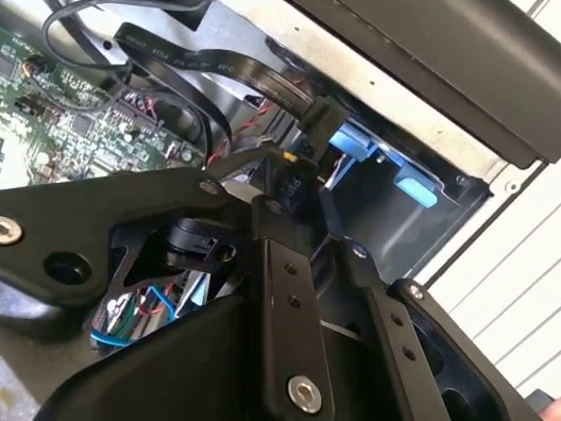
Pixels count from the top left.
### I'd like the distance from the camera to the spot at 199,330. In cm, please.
About 7.7 cm from the camera.

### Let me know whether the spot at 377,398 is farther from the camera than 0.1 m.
no

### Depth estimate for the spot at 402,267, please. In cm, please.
About 17.7 cm.

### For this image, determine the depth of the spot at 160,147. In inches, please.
Maybe 11.7 in.

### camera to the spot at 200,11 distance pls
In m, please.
Roughly 0.187 m.

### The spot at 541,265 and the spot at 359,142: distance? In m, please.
Approximately 0.278 m.

